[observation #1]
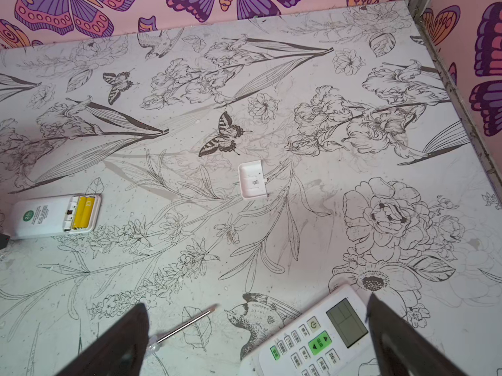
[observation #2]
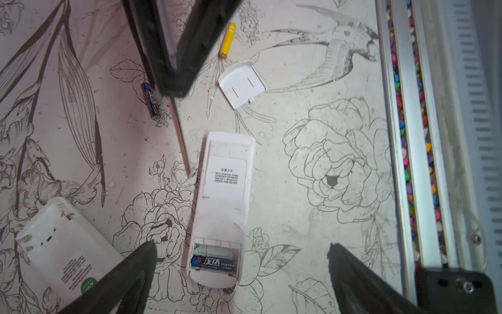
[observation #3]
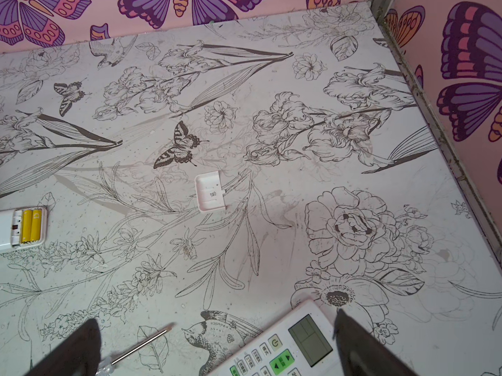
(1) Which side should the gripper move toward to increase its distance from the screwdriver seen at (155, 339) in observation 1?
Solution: right
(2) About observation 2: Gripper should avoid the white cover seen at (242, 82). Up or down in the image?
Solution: down
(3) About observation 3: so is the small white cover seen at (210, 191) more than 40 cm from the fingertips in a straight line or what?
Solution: nope
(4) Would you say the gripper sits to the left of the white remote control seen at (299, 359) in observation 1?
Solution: yep
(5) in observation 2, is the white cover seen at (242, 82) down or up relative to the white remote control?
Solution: up
